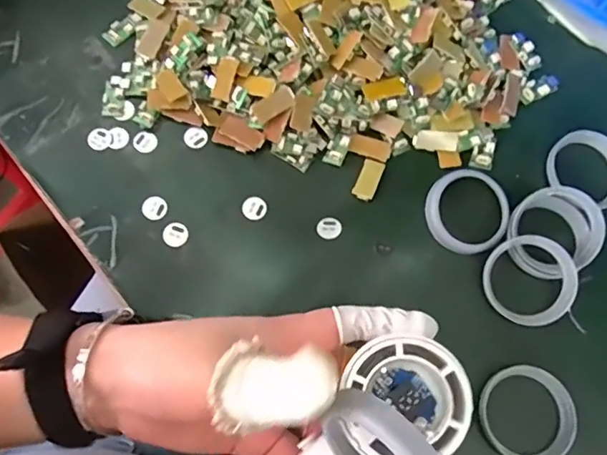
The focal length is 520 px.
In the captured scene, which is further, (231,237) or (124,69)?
(124,69)

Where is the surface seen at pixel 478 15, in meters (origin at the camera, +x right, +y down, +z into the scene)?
(0.146, -0.177, 0.430)

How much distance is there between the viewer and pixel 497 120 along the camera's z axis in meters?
0.393

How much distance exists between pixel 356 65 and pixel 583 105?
182 mm

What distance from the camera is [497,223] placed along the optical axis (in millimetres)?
363

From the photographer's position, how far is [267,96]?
0.374m

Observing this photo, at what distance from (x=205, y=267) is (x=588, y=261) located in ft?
0.859

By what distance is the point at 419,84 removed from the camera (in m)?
0.392

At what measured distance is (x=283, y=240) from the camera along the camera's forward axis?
35.8 cm

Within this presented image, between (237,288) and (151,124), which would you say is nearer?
(237,288)

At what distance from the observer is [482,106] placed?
0.391 meters

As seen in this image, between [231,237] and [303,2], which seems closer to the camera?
[231,237]

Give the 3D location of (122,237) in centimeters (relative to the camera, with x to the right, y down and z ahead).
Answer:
(-12.4, 0.7, 35.3)

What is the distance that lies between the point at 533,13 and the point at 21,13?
1.382 ft

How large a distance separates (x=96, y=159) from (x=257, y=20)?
0.522 feet

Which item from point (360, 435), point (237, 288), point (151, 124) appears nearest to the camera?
point (360, 435)

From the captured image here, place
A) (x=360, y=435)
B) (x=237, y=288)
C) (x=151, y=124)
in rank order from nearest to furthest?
(x=360, y=435) < (x=237, y=288) < (x=151, y=124)

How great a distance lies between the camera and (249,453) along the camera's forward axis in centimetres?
26.3

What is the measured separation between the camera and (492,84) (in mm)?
395

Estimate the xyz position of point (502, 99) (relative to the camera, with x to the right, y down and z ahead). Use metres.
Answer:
(0.152, -0.098, 0.395)

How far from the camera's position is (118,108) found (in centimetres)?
38.3

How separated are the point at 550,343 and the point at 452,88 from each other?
19.7 centimetres

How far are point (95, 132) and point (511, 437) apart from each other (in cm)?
35.4
